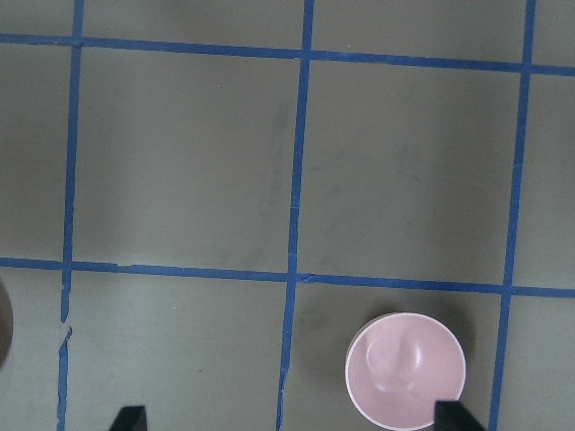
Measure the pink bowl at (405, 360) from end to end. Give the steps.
Actual span ~ 12.2 cm
Edge pixels: (345, 371), (464, 371)
Apparent span = 464 - 345 = 119 px
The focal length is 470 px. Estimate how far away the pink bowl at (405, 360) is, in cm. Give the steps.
Distance from the camera = focal length * actual span / apparent span = 470 * 12.2 / 119 = 48.2 cm
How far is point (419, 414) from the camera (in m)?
0.499
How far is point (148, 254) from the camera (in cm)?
51.1
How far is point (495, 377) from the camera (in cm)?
52.0
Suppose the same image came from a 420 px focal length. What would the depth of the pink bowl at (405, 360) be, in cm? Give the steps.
Distance from the camera = focal length * actual span / apparent span = 420 * 12.2 / 119 = 43.1 cm
